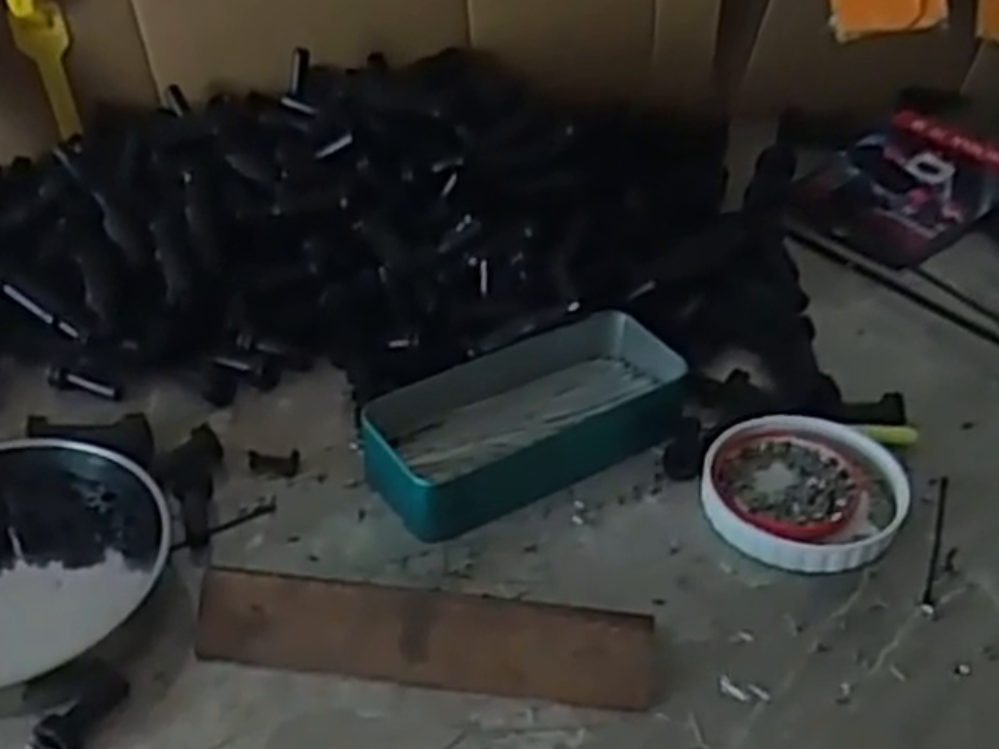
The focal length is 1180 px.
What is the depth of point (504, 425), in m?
0.542
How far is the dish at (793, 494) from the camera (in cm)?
55.0
